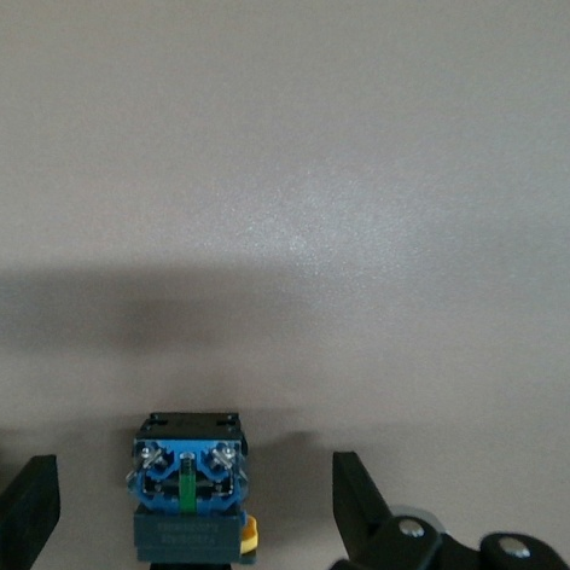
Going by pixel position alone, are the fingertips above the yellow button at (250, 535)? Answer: Yes
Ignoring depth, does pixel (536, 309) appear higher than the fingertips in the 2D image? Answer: Yes
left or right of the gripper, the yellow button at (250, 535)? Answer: Right
